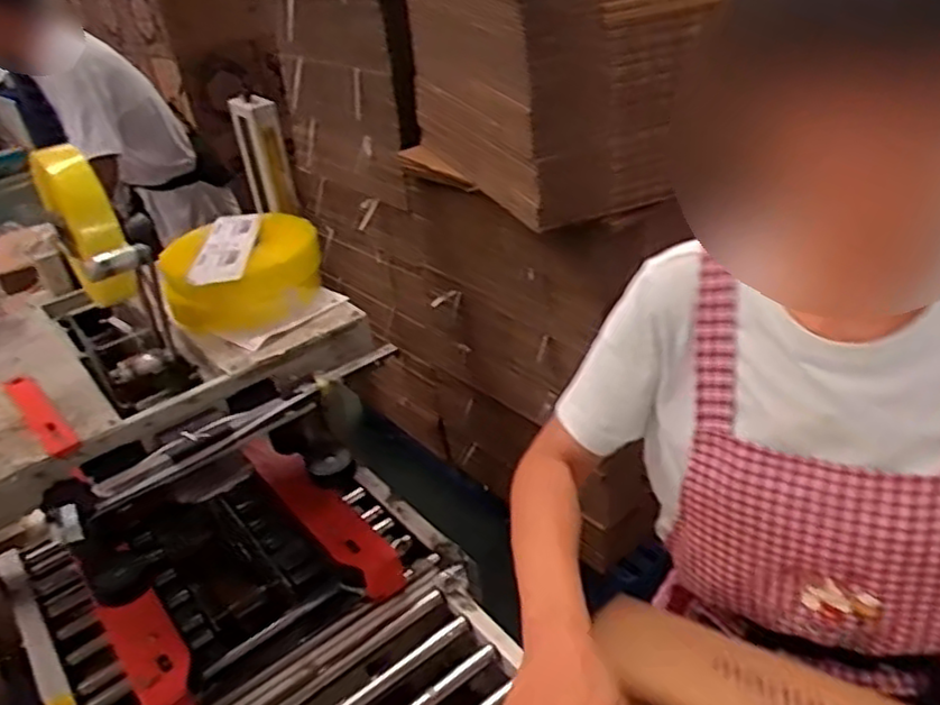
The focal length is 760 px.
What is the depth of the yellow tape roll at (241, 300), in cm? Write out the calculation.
Endpoints: (156, 265), (320, 265)
True size ≈ 28.7 cm
Apparent size = 320 − 156 = 164 px
Depth = focal length × true size / apparent size = 760 × 28.7 / 164 = 133.0 cm
